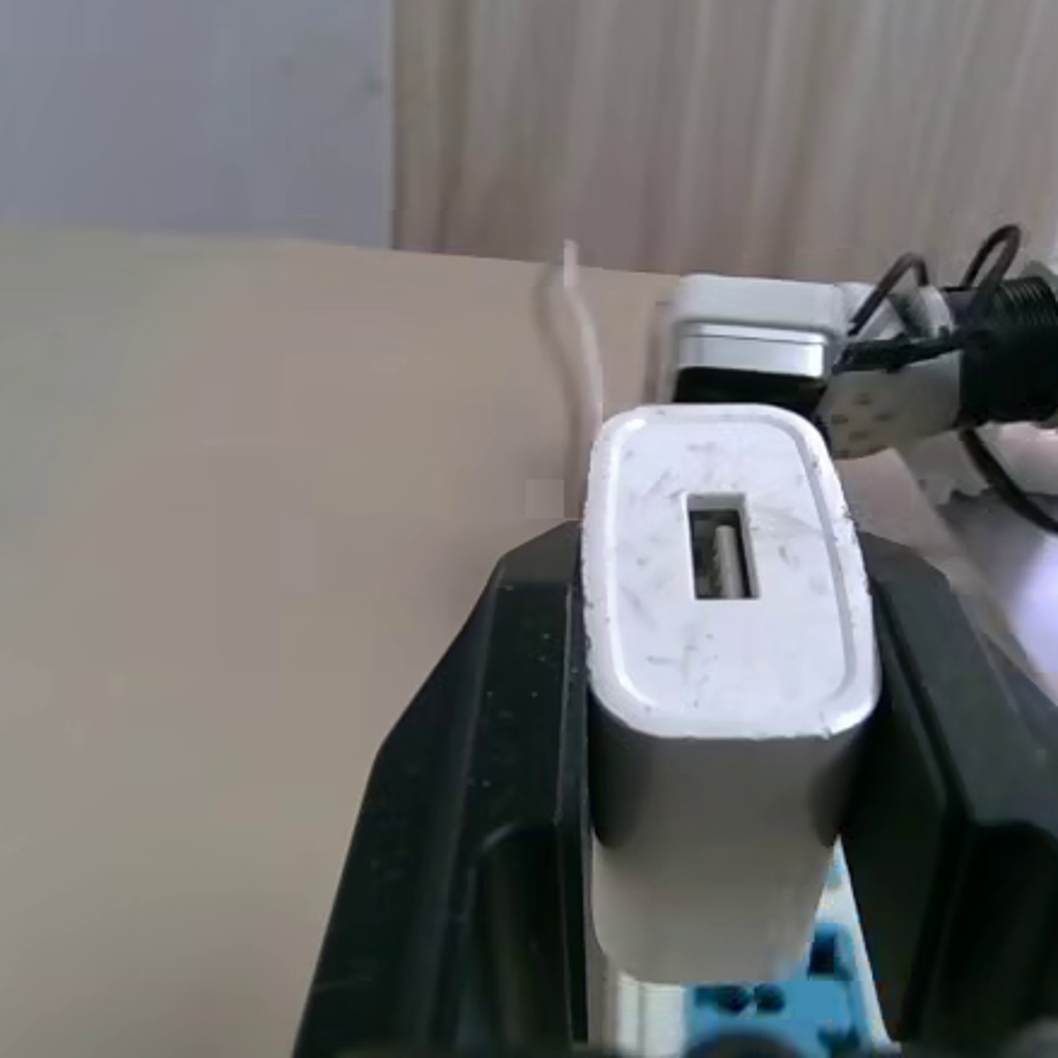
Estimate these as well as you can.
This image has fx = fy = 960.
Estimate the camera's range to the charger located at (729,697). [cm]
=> 7.0 cm.
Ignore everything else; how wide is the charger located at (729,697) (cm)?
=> 2.1 cm.
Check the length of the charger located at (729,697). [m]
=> 0.057 m.
